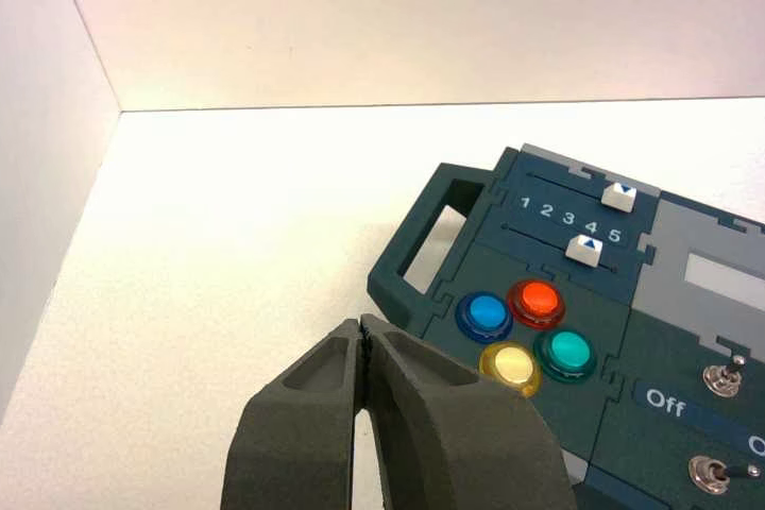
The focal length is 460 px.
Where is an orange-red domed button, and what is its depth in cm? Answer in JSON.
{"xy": [534, 298], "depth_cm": 27.0}
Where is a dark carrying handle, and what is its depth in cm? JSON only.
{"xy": [454, 188], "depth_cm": 34.4}
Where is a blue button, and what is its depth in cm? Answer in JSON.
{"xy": [485, 308], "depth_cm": 26.9}
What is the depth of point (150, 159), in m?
0.486
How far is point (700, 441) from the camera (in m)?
0.231
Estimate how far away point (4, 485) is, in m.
0.310
